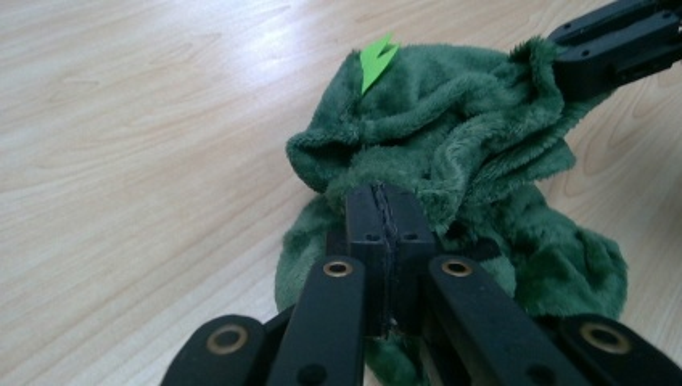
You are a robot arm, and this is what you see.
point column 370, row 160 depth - 14 cm.
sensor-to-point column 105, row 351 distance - 16 cm.
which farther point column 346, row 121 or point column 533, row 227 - Point column 533, row 227.
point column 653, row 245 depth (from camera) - 22 cm.
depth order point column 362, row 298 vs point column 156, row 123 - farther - Point column 156, row 123.
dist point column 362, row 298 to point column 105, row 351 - 16 cm.
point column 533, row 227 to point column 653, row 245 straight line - 11 cm.
